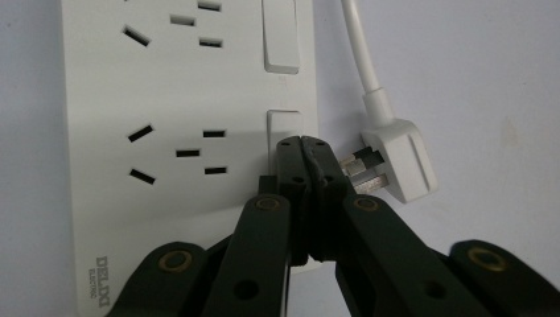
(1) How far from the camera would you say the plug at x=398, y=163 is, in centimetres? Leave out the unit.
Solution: 12
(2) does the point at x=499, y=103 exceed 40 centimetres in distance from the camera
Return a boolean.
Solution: false
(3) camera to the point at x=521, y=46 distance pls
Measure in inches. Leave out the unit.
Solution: 8
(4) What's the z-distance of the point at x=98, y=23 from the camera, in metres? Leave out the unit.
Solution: 0.09
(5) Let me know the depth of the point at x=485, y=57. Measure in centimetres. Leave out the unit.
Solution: 20
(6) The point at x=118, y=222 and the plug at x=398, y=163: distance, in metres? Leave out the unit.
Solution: 0.11
